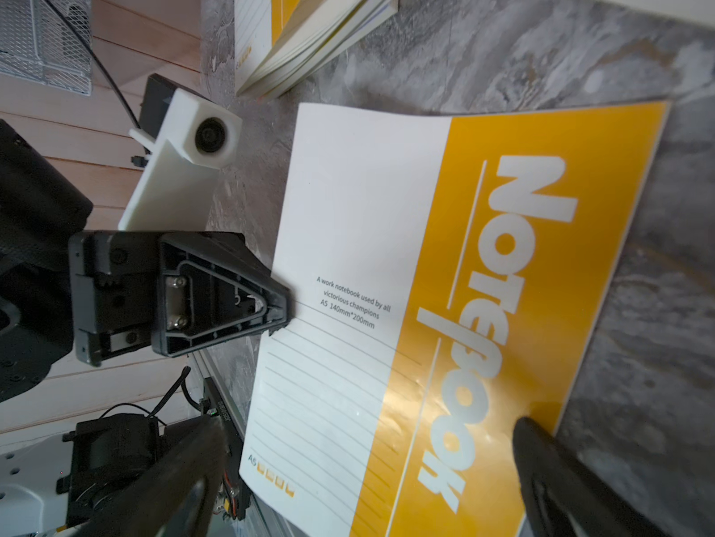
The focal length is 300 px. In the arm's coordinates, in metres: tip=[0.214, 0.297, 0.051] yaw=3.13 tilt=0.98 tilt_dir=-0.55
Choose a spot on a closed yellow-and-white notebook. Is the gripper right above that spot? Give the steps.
Closed yellow-and-white notebook: at (424, 278)
Spot straight below the gripper: (449, 401)
Gap right in the image ≈ -0.012 m
Gap up in the image ≈ 0.045 m
Image right, in the arm's axes = (cos(yaw), sin(yaw)) = (cos(3.13), sin(3.13)) = (-1.000, 0.012)
Image up, in the arm's axes = (-sin(yaw), cos(yaw)) = (-0.012, -1.000)
Move = gap right × image right + gap up × image up = -0.012 × (-1.000, 0.012) + 0.045 × (-0.012, -1.000) = (0.011, -0.045) m
Target = tip + move = (0.214, 0.297) + (0.011, -0.045) = (0.225, 0.252) m
Length of the move = √(0.011² + (-0.045)²) = 0.046 m
Lined up (within 0.02 m)? 0.046 ≥ 0.02, so no
